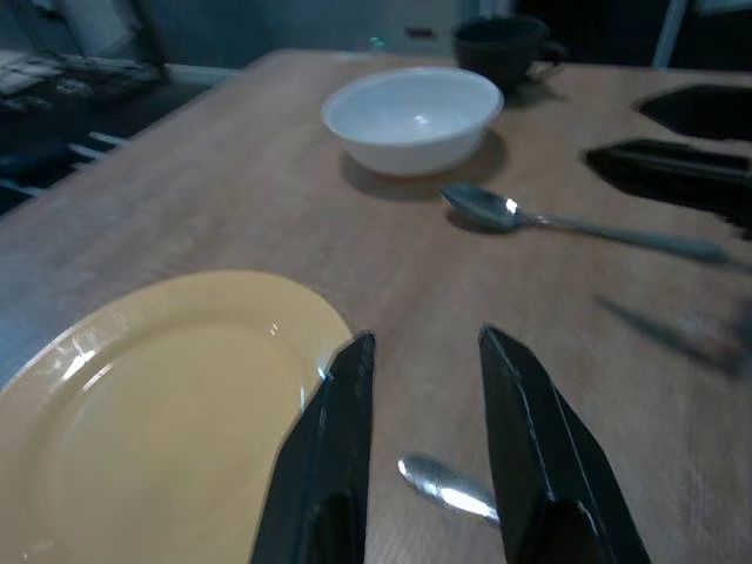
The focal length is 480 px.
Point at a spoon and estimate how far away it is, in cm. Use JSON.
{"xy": [495, 212], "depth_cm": 34.2}
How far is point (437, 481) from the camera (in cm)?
21.4
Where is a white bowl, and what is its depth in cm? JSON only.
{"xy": [408, 122], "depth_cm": 46.4}
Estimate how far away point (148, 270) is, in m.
0.36
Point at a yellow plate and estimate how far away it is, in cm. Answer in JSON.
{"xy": [145, 425], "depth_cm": 24.8}
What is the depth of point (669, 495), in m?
0.20
